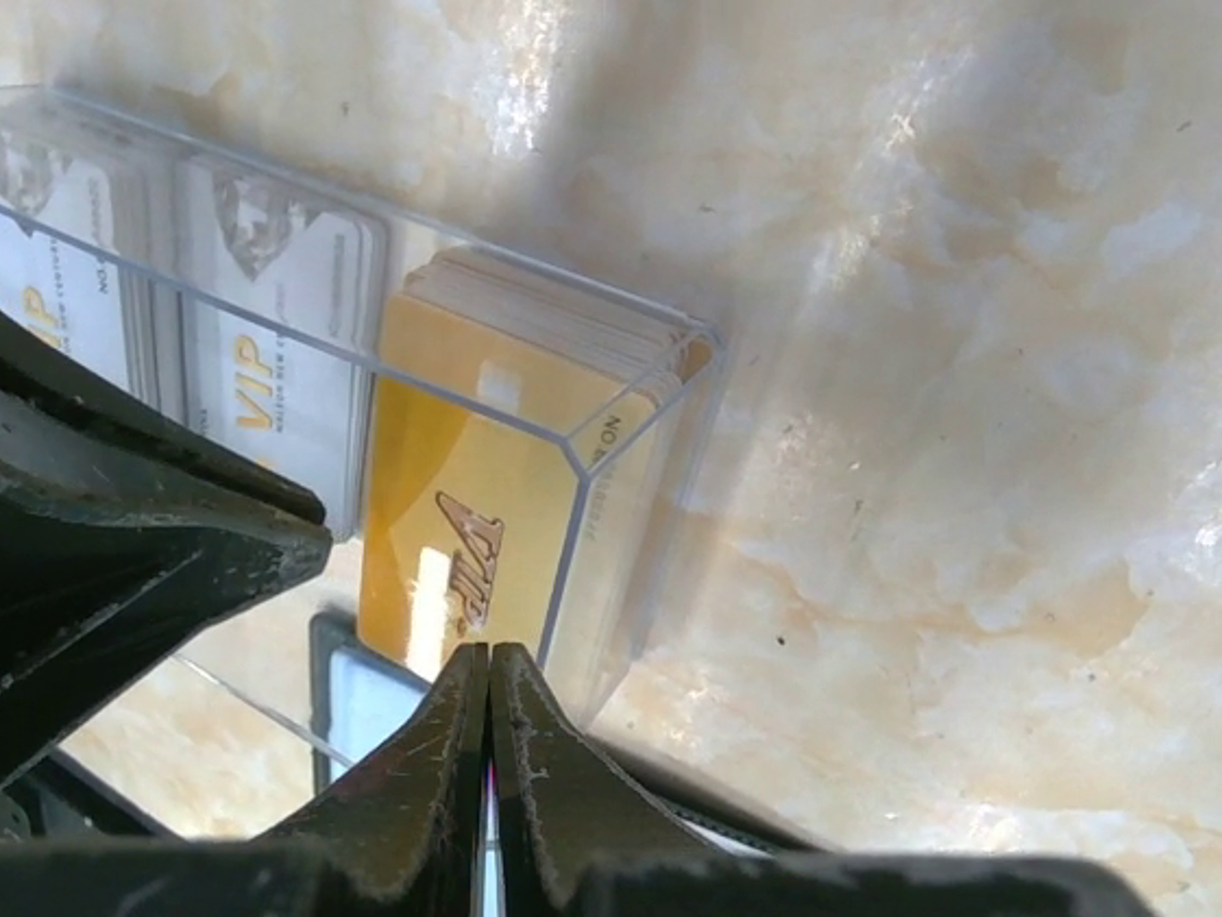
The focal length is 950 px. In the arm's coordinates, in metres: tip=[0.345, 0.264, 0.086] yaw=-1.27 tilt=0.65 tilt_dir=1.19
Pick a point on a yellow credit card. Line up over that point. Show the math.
Yellow credit card: at (473, 484)
Going straight down, the gripper lands at: (648, 510)
Gap right in the image ≈ -0.022 m
Gap up in the image ≈ 0.014 m
Image right, in the arm's axes = (cos(yaw), sin(yaw)) = (cos(-1.27), sin(-1.27)) = (0.296, -0.955)
Image up, in the arm's axes = (-sin(yaw), cos(yaw)) = (0.955, 0.296)
Move = gap right × image right + gap up × image up = -0.022 × (0.296, -0.955) + 0.014 × (0.955, 0.296) = (0.007, 0.025) m
Goal = tip + move = (0.345, 0.264) + (0.007, 0.025) = (0.352, 0.289) m
Length of the move = √(0.007² + 0.025²) = 0.026 m
Lined up to begin with (within 0.02 m)? 0.026 ≥ 0.02, so no
